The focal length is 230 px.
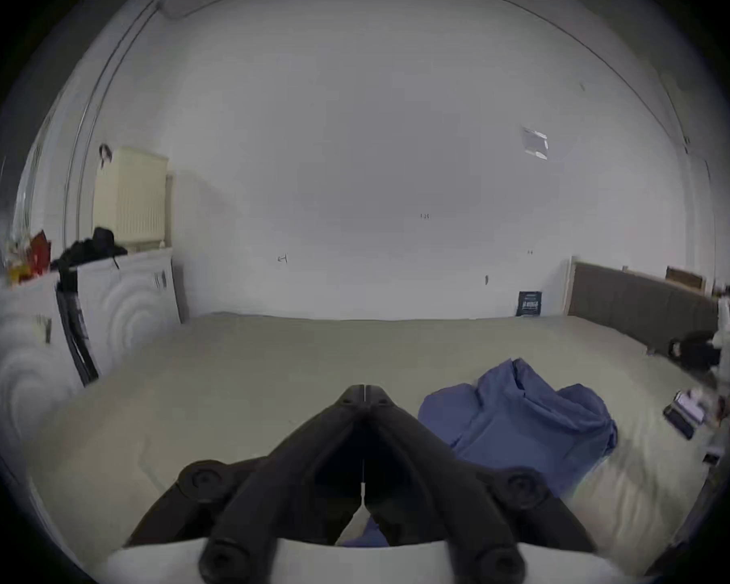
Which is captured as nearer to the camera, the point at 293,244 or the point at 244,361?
the point at 244,361

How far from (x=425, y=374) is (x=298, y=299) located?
2.268ft

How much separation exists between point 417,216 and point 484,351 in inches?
24.61

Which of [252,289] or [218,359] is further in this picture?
[252,289]

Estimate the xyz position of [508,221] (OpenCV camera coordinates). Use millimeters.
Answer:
(713, -351, 964)

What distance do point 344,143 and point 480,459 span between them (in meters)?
1.147

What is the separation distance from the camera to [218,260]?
0.996 metres

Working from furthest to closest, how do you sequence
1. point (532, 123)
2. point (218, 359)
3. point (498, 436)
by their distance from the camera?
point (532, 123)
point (218, 359)
point (498, 436)

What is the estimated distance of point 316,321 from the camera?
3.242 ft

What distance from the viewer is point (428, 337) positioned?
2.669 feet

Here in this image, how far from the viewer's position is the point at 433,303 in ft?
3.429

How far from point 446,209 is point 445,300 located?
42.3 centimetres

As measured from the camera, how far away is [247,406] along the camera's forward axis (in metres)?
0.414

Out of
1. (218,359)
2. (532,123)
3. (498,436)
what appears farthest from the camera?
(532,123)

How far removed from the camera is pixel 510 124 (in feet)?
2.751

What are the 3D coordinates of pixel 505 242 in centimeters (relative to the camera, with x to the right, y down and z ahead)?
(69.6, -24.6, 98.7)

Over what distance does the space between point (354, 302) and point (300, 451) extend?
3.213 feet

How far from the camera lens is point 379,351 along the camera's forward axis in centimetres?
70.8

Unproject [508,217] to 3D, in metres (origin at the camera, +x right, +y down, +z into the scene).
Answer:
(0.712, -0.373, 0.958)

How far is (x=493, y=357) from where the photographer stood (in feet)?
2.053

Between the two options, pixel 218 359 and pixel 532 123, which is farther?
pixel 532 123

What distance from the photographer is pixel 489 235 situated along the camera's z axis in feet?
3.215

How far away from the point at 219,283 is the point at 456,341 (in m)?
1.121
